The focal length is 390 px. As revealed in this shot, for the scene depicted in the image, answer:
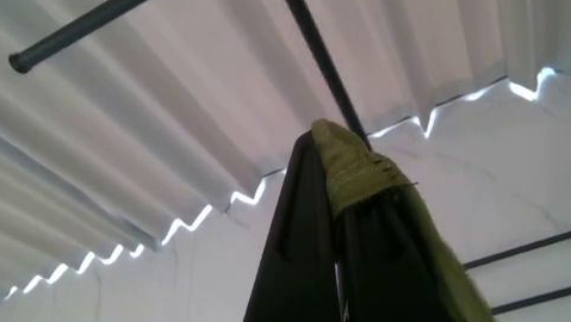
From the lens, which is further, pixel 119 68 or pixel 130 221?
pixel 130 221

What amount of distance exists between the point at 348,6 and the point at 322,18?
0.091 metres

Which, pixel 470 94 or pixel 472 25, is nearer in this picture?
pixel 472 25

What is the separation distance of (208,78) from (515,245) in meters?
1.118

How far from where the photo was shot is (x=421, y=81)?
1.428 metres

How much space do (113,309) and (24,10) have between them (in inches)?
50.12

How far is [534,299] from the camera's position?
1028 mm

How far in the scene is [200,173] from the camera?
5.469 ft

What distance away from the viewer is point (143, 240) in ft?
5.979

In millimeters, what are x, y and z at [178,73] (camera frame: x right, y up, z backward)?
(-367, 304, -1328)

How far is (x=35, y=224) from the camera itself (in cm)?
171.5

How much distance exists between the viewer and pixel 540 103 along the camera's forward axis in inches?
53.78

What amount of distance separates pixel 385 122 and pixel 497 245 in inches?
25.65

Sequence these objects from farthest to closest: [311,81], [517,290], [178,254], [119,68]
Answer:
[178,254] → [311,81] → [119,68] → [517,290]

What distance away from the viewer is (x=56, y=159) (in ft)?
4.889

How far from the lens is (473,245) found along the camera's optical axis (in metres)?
1.189

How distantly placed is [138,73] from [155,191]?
588mm

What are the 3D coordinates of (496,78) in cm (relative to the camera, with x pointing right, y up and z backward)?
(82.4, 32.4, -147.1)

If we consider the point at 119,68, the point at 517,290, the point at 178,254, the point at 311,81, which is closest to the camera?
the point at 517,290

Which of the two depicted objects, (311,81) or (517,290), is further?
(311,81)

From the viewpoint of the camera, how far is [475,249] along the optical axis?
1.178m

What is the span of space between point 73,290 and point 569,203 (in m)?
2.148

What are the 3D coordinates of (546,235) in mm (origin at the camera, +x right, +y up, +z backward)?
(762, -217, -1105)
